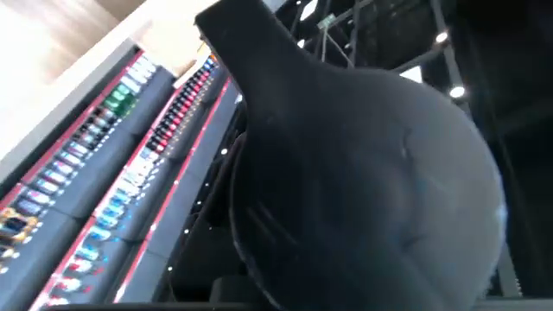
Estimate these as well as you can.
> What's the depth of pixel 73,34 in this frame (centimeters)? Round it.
Estimated at 69 cm.
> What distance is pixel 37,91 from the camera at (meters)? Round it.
Maybe 0.57 m.
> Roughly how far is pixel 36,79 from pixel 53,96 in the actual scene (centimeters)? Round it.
~11 cm
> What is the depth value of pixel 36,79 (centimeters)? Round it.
I'd say 59 cm.
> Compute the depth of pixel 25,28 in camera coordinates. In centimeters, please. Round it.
It's about 61 cm away.
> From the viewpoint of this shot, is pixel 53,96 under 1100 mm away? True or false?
True.
